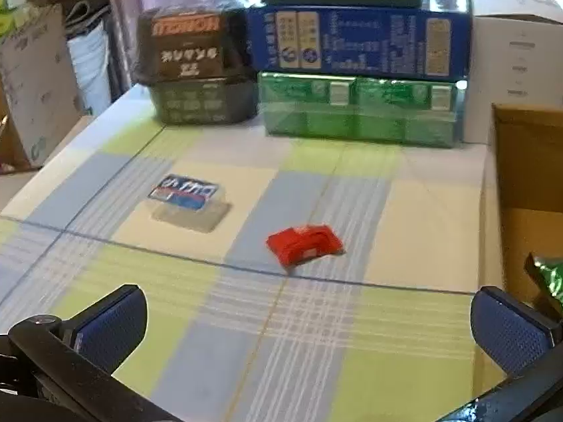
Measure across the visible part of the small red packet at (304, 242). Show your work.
Physical size ~ 6.4 cm
Opposite edges: (272, 251), (335, 235)
Size in the image = sqrt((335 - 272)**2 + (251 - 235)**2) = 65 px
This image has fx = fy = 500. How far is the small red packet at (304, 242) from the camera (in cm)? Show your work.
Depth = focal length * physical size / size in the image = 500 * 6.4 / 65 = 49.2 cm
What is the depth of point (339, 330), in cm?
41.3
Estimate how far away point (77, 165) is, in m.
0.663
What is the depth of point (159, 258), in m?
0.502
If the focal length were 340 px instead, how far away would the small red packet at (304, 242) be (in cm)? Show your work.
Depth = focal length * physical size / size in the image = 340 * 6.4 / 65 = 33.5 cm
